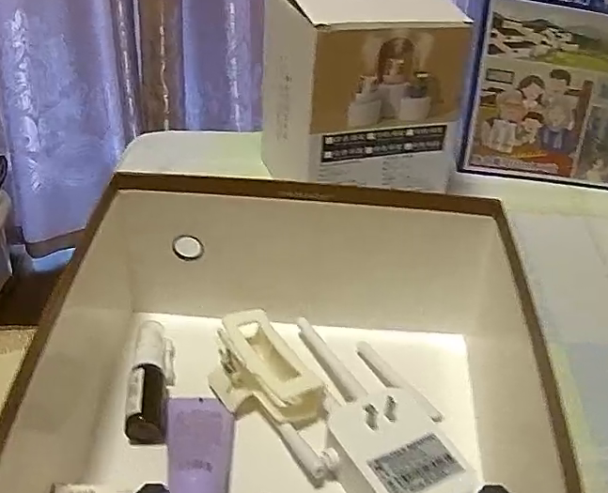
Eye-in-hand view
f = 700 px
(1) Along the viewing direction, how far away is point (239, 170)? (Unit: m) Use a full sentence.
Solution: The camera is separated from point (239, 170) by 0.670 metres.
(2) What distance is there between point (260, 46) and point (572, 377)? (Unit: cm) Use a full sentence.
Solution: The distance of point (260, 46) from point (572, 377) is about 120.0 centimetres.
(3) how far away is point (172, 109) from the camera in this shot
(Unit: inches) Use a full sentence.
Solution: Along the camera's viewing axis, point (172, 109) is 59.2 inches out.
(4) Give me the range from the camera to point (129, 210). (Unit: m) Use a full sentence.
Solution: Along the camera's viewing axis, point (129, 210) is 0.445 metres out.
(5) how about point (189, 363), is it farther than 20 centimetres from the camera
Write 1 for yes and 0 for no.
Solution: 1
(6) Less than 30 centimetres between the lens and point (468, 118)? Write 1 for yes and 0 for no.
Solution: 0
